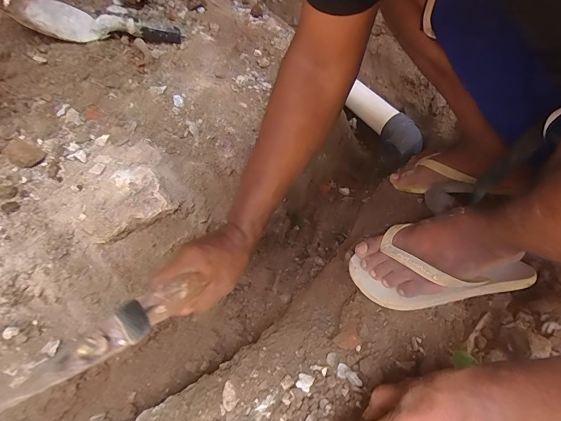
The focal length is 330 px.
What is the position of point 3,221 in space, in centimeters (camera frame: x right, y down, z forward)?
(-39.3, 1.4, 50.2)

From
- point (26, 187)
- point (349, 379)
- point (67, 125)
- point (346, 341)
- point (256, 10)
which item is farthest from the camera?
point (256, 10)

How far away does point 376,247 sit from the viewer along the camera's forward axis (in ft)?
1.565

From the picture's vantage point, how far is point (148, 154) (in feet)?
1.892

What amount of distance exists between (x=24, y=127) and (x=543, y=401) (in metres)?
0.750

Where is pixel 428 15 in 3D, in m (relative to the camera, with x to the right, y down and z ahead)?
(0.201, -0.264, 0.423)

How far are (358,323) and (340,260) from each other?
145mm

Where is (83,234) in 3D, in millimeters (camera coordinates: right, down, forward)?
(-304, 36, 540)

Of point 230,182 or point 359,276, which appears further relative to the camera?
point 230,182

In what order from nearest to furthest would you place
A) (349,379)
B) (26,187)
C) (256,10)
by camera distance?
(349,379), (26,187), (256,10)

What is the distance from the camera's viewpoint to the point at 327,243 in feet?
2.244

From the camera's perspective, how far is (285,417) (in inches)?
15.59

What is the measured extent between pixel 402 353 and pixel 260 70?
634 millimetres

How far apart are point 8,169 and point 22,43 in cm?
25.2

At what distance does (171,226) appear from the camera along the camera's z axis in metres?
0.586

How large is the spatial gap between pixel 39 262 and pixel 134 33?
0.447m

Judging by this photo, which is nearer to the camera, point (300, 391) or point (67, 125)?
point (300, 391)

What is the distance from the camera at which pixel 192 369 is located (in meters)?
0.663

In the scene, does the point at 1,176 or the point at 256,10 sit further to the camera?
the point at 256,10

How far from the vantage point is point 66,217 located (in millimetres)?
527

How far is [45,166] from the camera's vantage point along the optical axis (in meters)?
0.538

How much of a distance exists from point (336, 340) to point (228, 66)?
23.52 inches

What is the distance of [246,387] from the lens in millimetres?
447
